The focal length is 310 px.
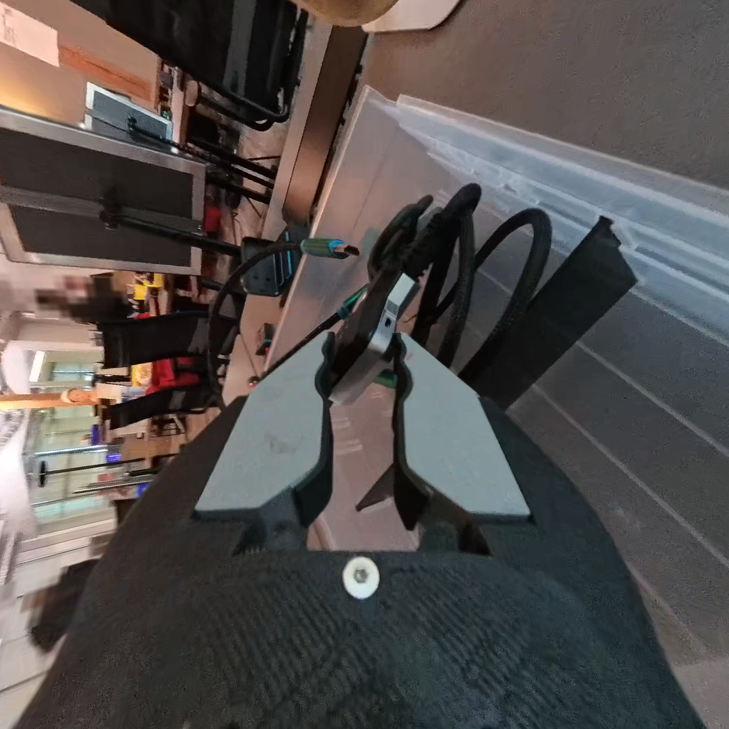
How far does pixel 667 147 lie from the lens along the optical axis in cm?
14.7

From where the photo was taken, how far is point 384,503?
26.8cm

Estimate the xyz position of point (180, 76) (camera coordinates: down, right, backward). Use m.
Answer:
(-1.461, -0.934, -1.549)

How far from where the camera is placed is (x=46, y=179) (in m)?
0.488

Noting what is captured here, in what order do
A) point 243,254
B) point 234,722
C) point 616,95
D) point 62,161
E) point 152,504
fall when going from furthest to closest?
point 62,161 > point 243,254 > point 616,95 > point 152,504 > point 234,722

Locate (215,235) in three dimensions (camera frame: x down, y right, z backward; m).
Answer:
(-1.668, -1.918, -3.947)

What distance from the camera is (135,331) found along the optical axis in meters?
1.407

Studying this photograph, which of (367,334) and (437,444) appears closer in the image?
(437,444)

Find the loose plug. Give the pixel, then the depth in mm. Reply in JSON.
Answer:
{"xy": [329, 249], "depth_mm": 194}

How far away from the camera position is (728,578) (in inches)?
5.06

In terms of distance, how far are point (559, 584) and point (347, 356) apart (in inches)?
3.71

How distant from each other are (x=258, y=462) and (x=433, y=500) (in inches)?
1.63

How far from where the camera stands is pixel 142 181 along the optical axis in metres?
0.544

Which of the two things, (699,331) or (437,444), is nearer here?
(437,444)

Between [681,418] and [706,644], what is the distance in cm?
9.7

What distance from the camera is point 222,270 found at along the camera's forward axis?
3412 mm

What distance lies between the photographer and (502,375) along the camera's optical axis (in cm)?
14.1

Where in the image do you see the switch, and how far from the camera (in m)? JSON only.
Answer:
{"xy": [368, 335], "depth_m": 0.121}

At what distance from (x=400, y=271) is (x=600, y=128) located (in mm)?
147
